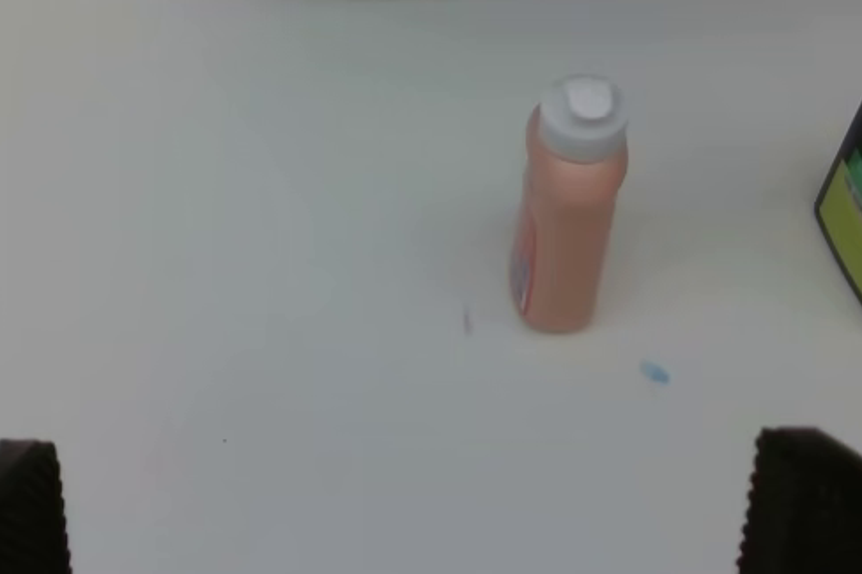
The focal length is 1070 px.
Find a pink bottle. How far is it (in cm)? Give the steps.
Location: (570, 222)
Edges: (521, 198), (614, 210)
Size in the image = sqrt((614 - 521)^2 + (210 - 198)^2) = 94 px
Actual size: about 3.2 cm
Depth = focal length * actual size / size in the image = 1070 * 3.2 / 94 = 36.4 cm
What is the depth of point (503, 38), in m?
0.534
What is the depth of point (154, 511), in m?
0.381
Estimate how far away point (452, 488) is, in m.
0.381
